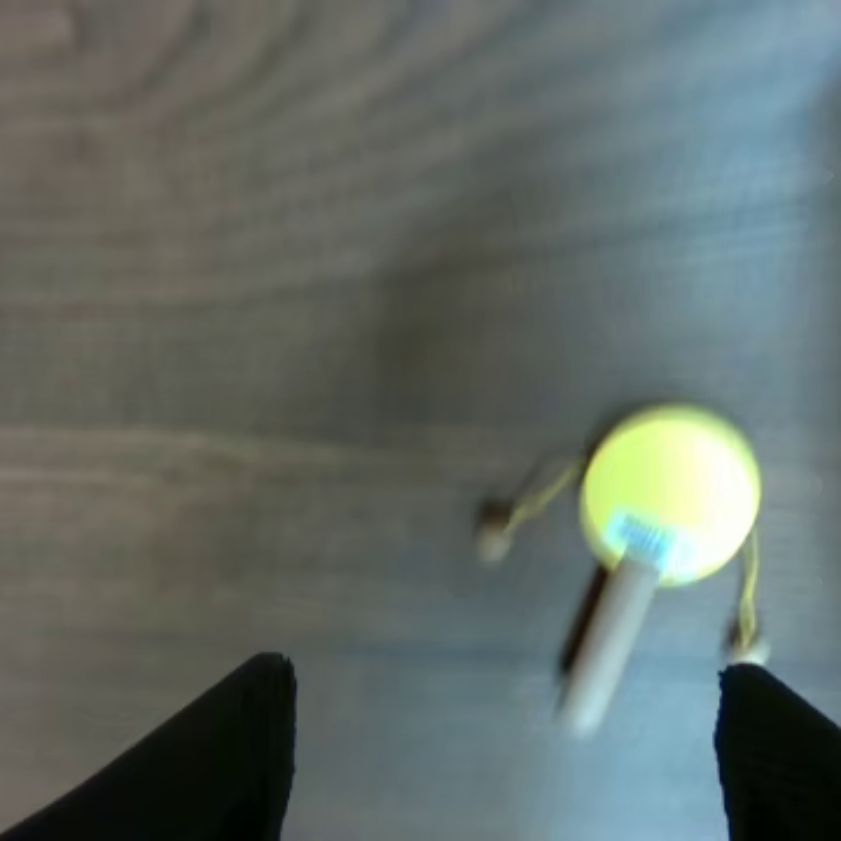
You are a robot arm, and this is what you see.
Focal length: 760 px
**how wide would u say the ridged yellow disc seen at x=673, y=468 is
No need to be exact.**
0.05 metres

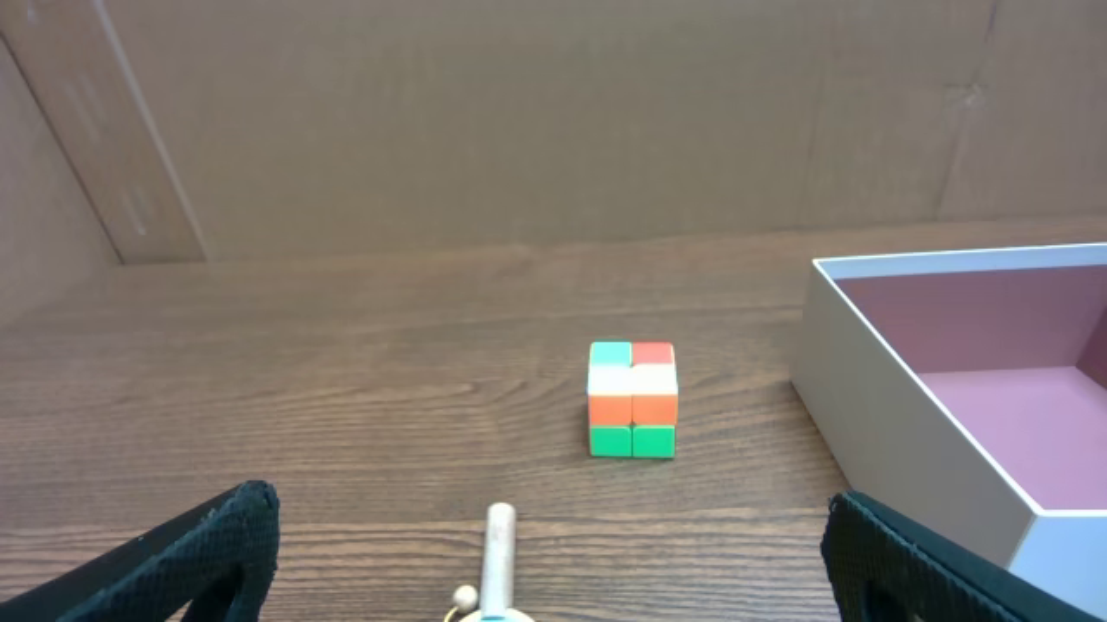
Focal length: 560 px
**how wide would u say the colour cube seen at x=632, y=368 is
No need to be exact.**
0.05 metres

